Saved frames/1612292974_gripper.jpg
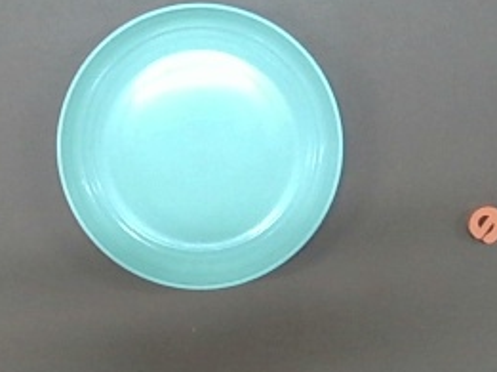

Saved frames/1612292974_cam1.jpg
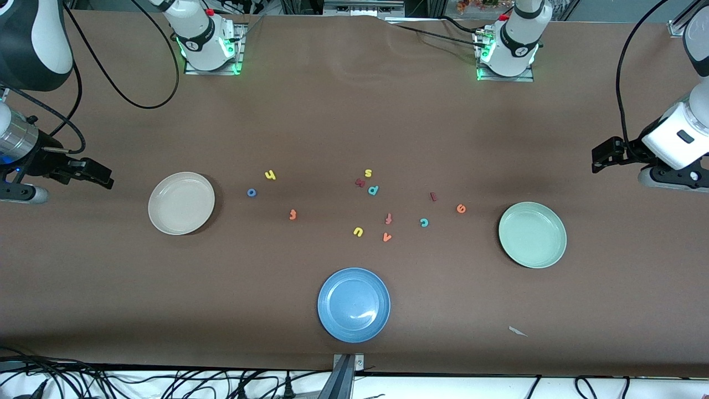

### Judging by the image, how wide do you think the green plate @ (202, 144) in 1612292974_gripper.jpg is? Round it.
Approximately 20 centimetres.

